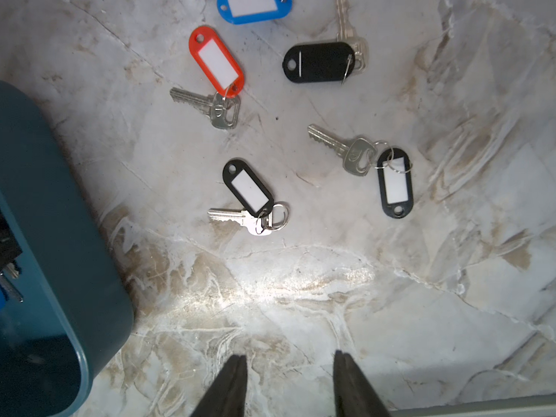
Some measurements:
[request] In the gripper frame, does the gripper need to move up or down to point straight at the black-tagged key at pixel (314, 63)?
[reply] up
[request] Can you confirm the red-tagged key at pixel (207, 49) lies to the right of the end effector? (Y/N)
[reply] N
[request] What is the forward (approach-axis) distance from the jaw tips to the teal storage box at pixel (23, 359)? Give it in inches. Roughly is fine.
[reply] 4
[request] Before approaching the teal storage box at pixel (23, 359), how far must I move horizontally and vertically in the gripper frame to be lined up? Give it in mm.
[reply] 257 left, 127 down
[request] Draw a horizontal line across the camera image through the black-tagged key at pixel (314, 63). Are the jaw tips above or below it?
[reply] below
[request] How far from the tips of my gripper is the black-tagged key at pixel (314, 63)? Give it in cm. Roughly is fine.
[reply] 17
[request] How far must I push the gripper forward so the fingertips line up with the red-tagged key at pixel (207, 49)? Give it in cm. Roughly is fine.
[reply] 14
